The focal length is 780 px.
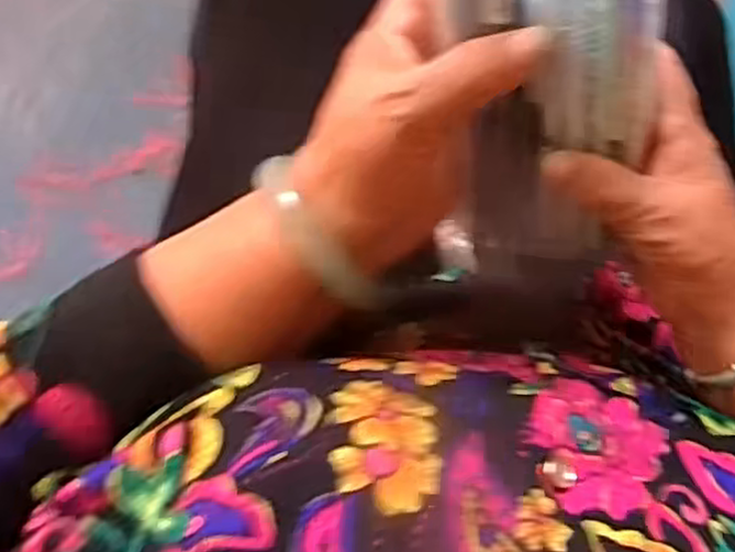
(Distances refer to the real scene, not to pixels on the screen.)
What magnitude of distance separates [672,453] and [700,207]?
10.2 centimetres

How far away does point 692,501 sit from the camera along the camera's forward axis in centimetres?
25.3

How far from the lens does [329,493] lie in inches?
9.91

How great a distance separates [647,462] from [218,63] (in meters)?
0.31

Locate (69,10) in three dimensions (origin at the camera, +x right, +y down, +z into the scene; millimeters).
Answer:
(-267, -256, 845)

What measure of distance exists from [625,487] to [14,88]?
2.519ft

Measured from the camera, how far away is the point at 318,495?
0.25m

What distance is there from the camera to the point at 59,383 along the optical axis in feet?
1.07

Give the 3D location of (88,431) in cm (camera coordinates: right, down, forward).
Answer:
(-9.4, 5.6, 32.3)

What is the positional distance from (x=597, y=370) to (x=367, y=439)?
123 mm

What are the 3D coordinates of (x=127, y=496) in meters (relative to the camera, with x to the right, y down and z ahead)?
(-0.067, 0.066, 0.267)

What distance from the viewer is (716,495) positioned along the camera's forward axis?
0.26 m

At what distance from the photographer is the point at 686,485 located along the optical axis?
25.8 centimetres

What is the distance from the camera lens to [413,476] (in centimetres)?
25.6

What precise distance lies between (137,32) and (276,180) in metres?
0.58

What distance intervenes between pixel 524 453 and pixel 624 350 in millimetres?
163

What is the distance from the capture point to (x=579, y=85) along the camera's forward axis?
0.956 ft

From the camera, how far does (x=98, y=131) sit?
0.86 m
